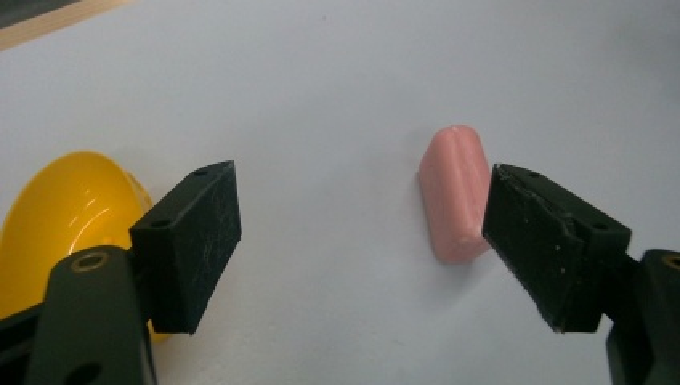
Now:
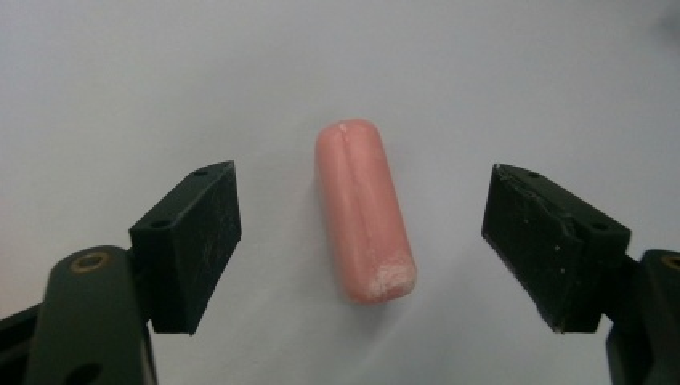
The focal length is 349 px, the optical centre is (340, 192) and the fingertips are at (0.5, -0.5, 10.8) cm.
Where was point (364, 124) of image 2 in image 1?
[469, 129]
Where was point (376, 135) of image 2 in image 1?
[476, 137]
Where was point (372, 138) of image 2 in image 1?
[474, 138]
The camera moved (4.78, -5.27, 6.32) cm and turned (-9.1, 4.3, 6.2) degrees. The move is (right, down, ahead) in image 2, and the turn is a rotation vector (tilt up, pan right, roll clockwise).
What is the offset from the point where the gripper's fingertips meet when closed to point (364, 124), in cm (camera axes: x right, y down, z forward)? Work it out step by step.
Match in image 1: (469, 129)
Lens distortion: small
With the camera's turn undone = (469, 129) rotated by (9.1, -4.3, -6.2) degrees = (434, 59)
Disparity in x = 434 - 364 = 70 px
Pixels from centre = 434 - 340 = 94 px
Depth = (focal length * move right - pixels from centre * move ahead) / disparity = (349 * 4.78 - 94 * 6.32) / 70 = (1668.22 - 594.08) / 70 = 1074.14 / 70 = 15.3 cm
Right of the camera = (x - centre x) * depth / focal length = (364 - 340) * 15.3 / 349 = 1.1 cm
Down from the camera = (y - centre y) * depth / focal length = (124 - 192) * 15.3 / 349 = -3.0 cm
From the fingertips = (right, down, depth) - fingertips = (1.1, -3.0, 15.3) - (0.5, -0.5, 10.8) = (0.6, -2.5, 4.5) cm
Is that point where the fingertips would close? no
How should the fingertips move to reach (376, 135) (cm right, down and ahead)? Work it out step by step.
Match in image 1: (476, 137)
Lens distortion: small
With the camera's turn undone = (476, 137) rotated by (9.1, -4.3, -6.2) degrees = (442, 67)
Disparity in y = 67 - 135 = -68 px
Pixels from centre = 67 - 192 = -125 px
Depth = (focal length * move down - pixels from centre * move ahead) / disparity = (349 * (-5.27) - (-125) * 6.32) / (-68) = (-1839.23 - (-790)) / (-68) = -1049.23 / (-68) = 15.4 cm
Right of the camera = (x - centre x) * depth / focal length = (376 - 340) * 15.4 / 349 = 1.6 cm
Down from the camera = (y - centre y) * depth / focal length = (135 - 192) * 15.4 / 349 = -2.5 cm
From the fingertips = (right, down, depth) - fingertips = (1.6, -2.5, 15.4) - (0.5, -0.5, 10.8) = (1.1, -2.0, 4.6) cm
Is that point where the fingertips would close? no
